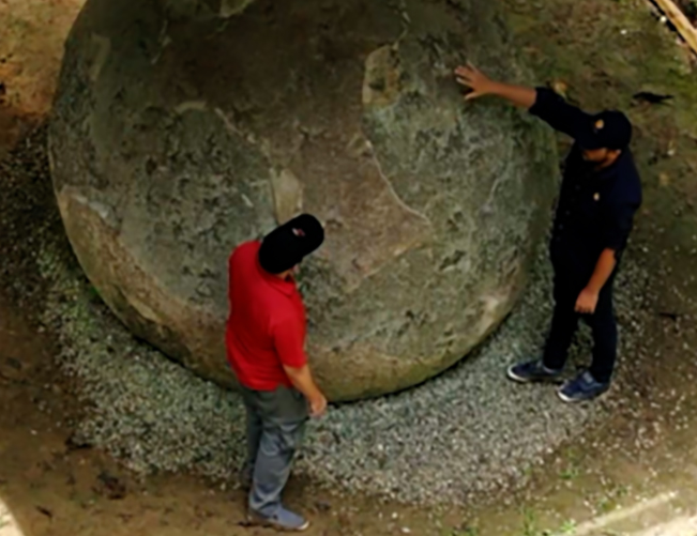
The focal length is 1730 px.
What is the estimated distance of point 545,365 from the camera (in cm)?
666

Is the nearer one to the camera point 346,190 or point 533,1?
point 346,190

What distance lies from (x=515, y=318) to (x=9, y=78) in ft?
8.92

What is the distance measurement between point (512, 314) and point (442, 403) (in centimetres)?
52

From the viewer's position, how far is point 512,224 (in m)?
6.32

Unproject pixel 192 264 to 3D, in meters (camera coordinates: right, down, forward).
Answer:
(-0.54, -0.01, 6.10)

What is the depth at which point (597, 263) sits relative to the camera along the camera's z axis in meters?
6.18

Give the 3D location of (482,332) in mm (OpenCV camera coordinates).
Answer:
(503, 242, 6514)

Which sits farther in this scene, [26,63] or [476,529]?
[26,63]

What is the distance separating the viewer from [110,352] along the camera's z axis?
6.72 m

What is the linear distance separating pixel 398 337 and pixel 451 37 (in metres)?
1.09

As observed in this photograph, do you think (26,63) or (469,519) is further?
(26,63)

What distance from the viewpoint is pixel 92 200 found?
20.6 ft

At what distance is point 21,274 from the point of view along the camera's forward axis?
7.04 meters

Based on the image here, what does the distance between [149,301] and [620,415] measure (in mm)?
1835

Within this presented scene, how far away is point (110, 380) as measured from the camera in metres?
6.65

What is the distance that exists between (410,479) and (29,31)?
3226 mm

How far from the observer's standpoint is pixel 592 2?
8.54 metres

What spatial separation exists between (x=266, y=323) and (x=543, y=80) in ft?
9.43

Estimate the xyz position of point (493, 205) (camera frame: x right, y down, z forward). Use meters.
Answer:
(0.52, -0.22, 6.23)

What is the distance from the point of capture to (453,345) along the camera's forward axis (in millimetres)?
6445
